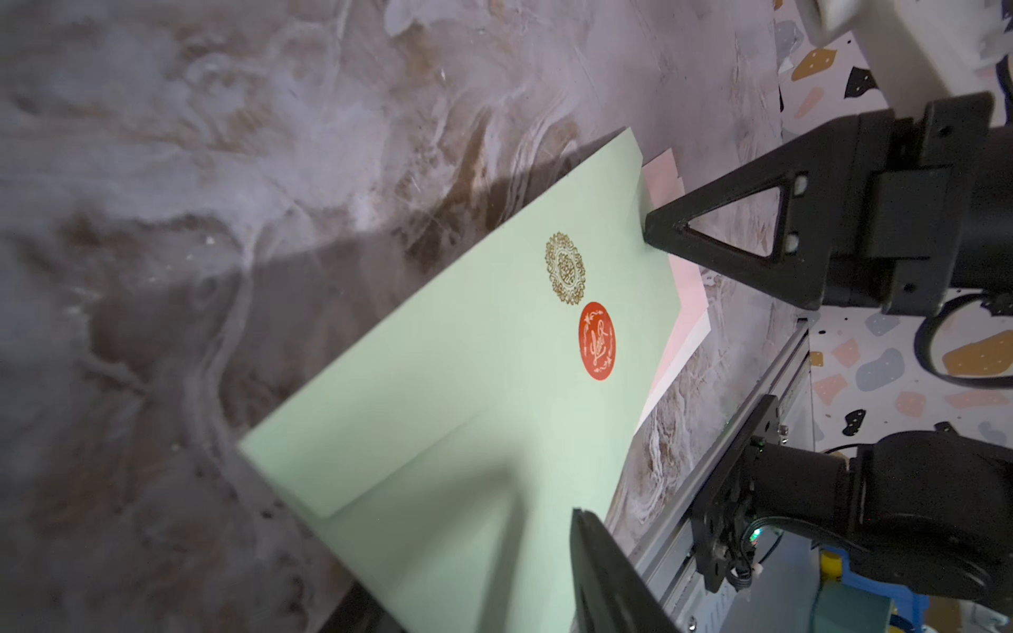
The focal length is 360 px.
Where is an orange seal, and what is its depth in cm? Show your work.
Location: (596, 333)
Edges: (593, 302), (601, 379)
Apparent size = sqrt((601 - 593)^2 + (379 - 302)^2) = 77 px
Physical size: about 3.2 cm
Depth = focal length * physical size / apparent size = 360 * 3.2 / 77 = 15.0 cm
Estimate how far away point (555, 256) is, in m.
0.138
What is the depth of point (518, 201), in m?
0.146
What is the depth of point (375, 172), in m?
0.108
